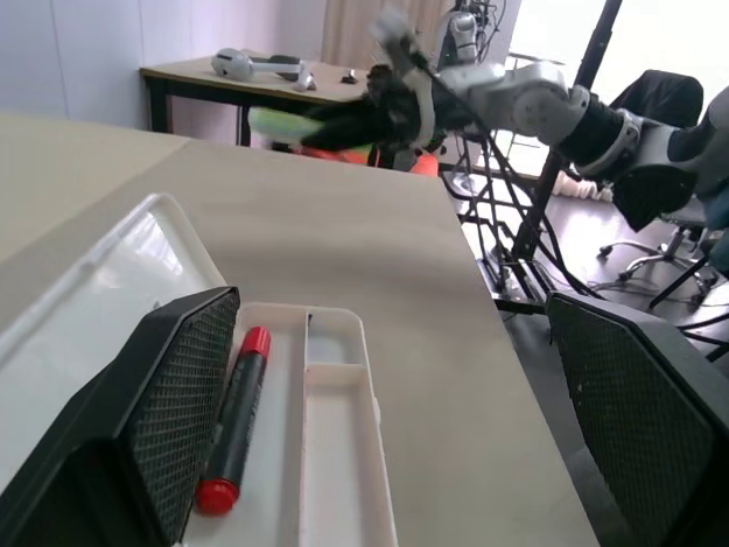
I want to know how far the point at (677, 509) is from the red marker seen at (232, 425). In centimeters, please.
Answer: Around 18.7 cm, point to point.
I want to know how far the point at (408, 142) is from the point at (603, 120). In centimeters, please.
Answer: Around 16.6 cm, point to point.
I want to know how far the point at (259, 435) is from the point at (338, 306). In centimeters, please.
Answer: Around 12.9 cm, point to point.
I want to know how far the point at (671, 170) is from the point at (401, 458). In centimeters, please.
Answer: Around 32.5 cm, point to point.
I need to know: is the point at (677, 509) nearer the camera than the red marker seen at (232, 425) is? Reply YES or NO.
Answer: YES
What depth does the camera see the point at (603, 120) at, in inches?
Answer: Its depth is about 15.3 in.
